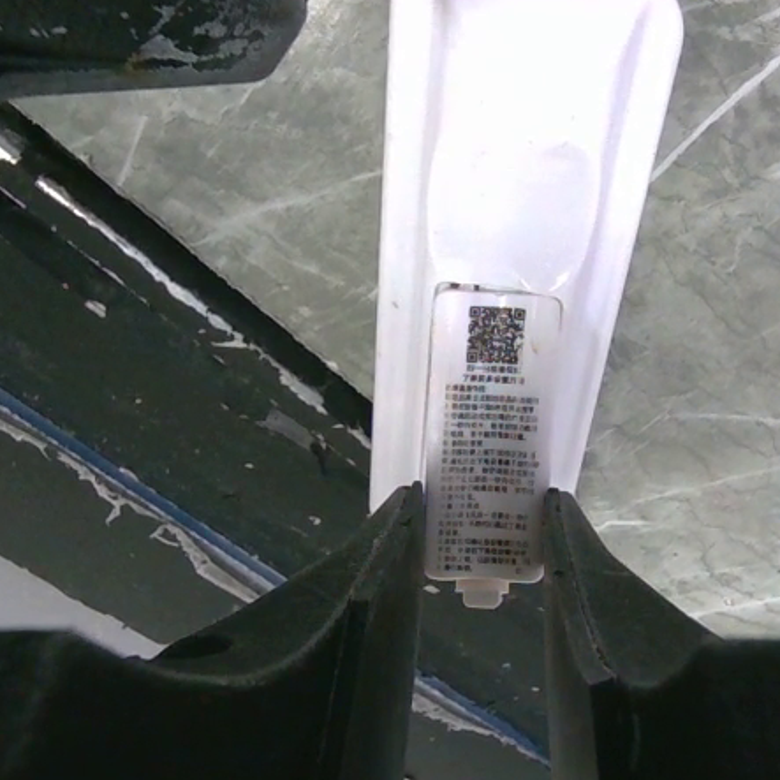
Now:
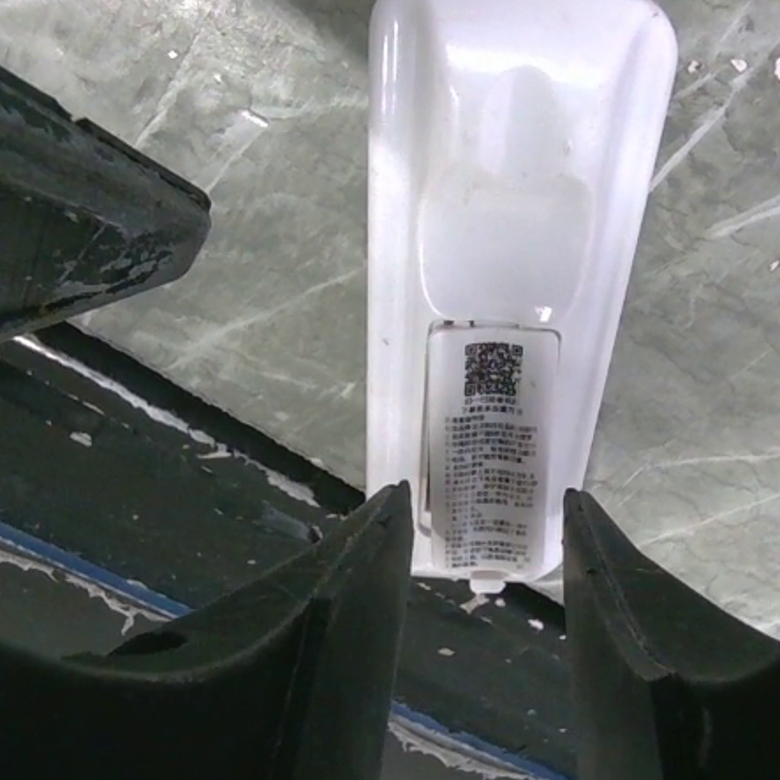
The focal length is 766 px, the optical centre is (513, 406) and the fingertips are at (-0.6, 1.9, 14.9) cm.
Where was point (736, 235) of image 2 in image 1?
out of view
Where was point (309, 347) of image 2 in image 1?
[344, 240]
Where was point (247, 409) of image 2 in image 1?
[270, 299]
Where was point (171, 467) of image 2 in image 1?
[183, 352]
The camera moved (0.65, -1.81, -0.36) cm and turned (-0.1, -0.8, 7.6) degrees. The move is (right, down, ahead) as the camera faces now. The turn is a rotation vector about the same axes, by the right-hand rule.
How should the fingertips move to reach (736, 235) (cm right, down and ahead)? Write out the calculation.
In image 1: out of view, so can't triangulate
Estimated depth ≈ 15.4 cm
Right of the camera = (x − centre x) × depth ÷ focal length = (736 − 513) × 15.4 ÷ 766 = 4.5 cm
Down from the camera = (y − centre y) × depth ÷ focal length = (235 − 406) × 15.4 ÷ 766 = -3.4 cm
From the fingertips = (right, down, depth) − fingertips = (4.5, -3.4, 15.4) − (-0.6, 1.9, 14.9) = (5.1, -5.3, 0.5) cm
Would closing now pinch that exact spot? no
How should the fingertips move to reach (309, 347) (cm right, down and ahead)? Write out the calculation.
In image 1: (344, 240)
Lens distortion: small
With the camera's turn undone = (344, 240) rotated by (0.1, 0.8, -7.6) degrees = (335, 262)
Shift in y = 262 − 347 = -85 px
Pixels from centre = 262 − 406 = -144 px
Depth = (focal length × move down − pixels from centre × move ahead) ÷ shift = (766 × (-1.81) − (-144) × (-0.36)) ÷ (-85) = (-1386.46 − 51.84) ÷ (-85) = -1438.3 ÷ (-85) = 16.9 cm
Right of the camera = (x − centre x) × depth ÷ focal length = (309 − 513) × 16.9 ÷ 766 = -4.5 cm
Down from the camera = (y − centre y) × depth ÷ focal length = (347 − 406) × 16.9 ÷ 766 = -1.3 cm
From the fingertips = (right, down, depth) − fingertips = (-4.5, -1.3, 16.9) − (-0.6, 1.9, 14.9) = (-3.9, -3.2, 2.0) cm
Would closing now pinch that exact spot? no
